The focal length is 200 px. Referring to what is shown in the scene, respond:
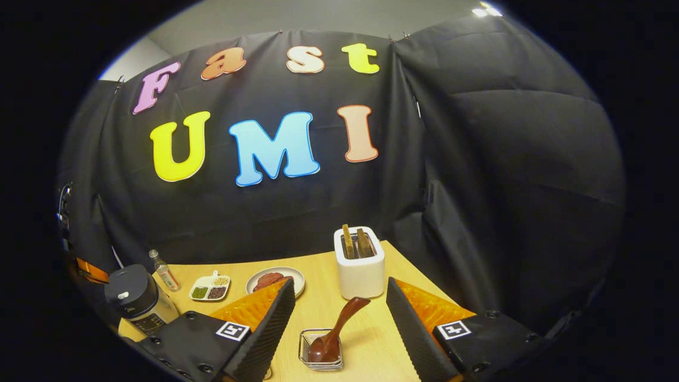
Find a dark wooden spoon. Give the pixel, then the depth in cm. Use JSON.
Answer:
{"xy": [334, 332], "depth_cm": 24.7}

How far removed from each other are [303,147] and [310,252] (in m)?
0.533

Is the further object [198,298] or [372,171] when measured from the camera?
[372,171]

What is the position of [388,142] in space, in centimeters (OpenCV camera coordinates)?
(25.2, -28.6, 93.8)

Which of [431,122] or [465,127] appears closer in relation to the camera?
[465,127]

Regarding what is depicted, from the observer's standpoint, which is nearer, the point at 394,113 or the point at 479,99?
the point at 479,99

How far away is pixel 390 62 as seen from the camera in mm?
944

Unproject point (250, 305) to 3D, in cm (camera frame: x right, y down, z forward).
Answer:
(-5.6, 8.0, 8.9)

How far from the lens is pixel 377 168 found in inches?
36.92

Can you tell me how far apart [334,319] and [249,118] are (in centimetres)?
87.5

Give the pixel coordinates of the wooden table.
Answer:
(375,365)

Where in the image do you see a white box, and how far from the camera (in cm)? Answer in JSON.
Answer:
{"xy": [360, 264], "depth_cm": 41.9}

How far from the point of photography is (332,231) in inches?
34.02

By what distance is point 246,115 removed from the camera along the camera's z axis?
0.695 meters

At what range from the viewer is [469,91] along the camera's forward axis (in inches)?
22.55

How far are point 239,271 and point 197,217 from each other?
325mm

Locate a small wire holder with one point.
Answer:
[324, 366]

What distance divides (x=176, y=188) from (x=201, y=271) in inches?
16.71

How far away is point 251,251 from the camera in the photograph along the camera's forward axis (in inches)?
29.36

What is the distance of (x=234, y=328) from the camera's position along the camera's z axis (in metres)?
0.056

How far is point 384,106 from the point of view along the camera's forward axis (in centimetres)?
93.6
